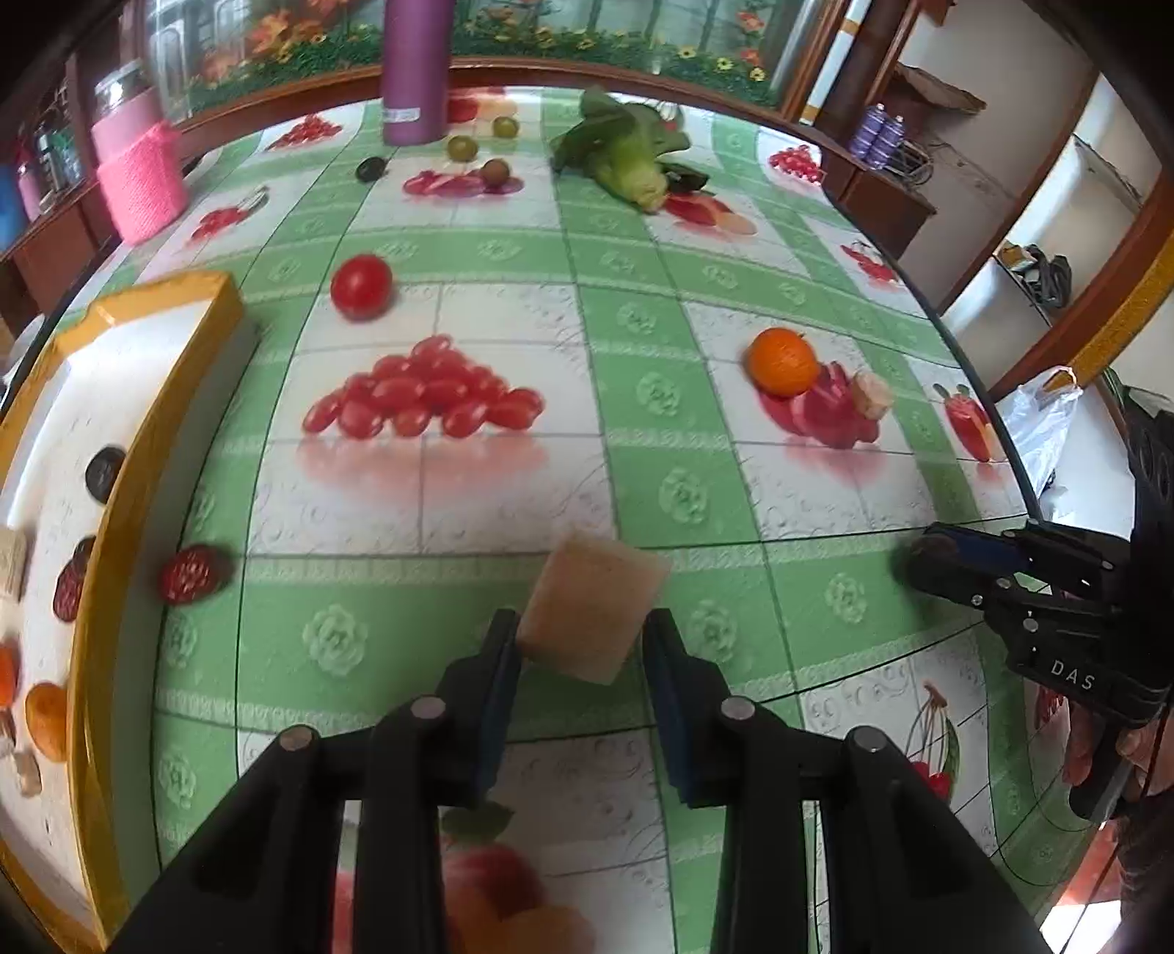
Could you tell me whether the small beige chunk at <596, 588> would fit into a gap 0.013 m wide? Write 1 for yes and 0 for no.
0

How far is the small beige chunk at <596, 588> from where the picture was taken?
about 0.10 m

